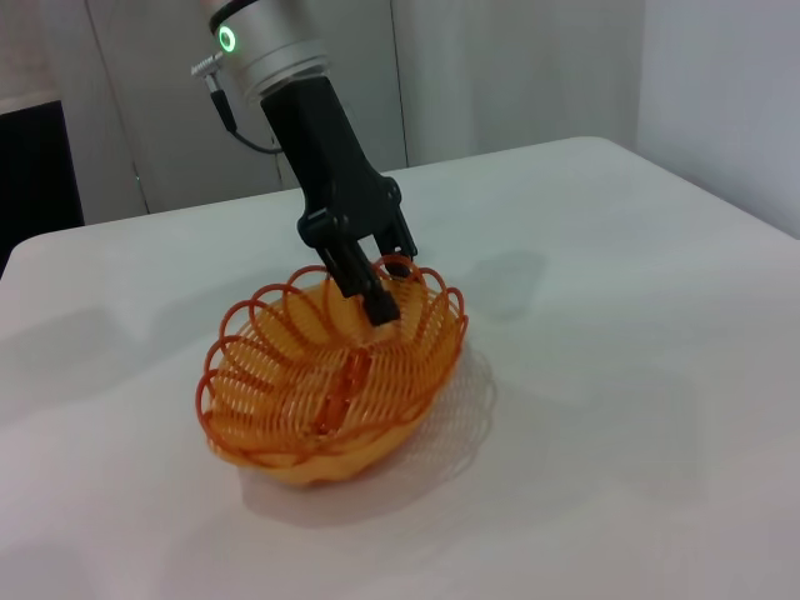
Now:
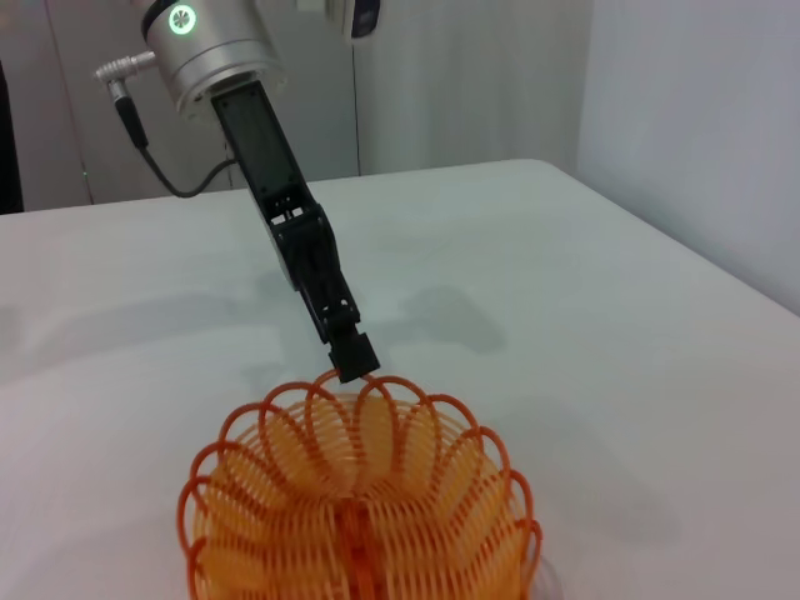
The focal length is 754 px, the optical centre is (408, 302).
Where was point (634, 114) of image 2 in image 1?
[698, 86]
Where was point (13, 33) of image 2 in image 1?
[60, 48]
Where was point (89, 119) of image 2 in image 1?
[139, 129]
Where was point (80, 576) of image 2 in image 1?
out of view
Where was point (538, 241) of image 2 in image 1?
[601, 228]
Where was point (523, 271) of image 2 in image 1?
[587, 262]
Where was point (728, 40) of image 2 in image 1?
out of view
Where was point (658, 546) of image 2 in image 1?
[760, 563]
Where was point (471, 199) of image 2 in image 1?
[527, 187]
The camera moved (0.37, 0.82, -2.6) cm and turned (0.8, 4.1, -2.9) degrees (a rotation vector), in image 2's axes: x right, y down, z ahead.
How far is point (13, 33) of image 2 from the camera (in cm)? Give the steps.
In image 1: (60, 48)
Lens distortion: small
Without the rotation = (60, 48) rotated by (-0.8, -4.1, 2.9) degrees = (8, 32)
Disparity in x = 8 - 13 = -5 px, too small to triangulate
Depth ~ 173.0 cm
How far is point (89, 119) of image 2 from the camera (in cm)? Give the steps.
In image 1: (139, 129)
Lens distortion: small
Without the rotation = (139, 129) rotated by (-0.8, -4.1, 2.9) degrees = (87, 120)
Disparity in x = 87 - 89 = -2 px, too small to triangulate
Depth ~ 184.1 cm
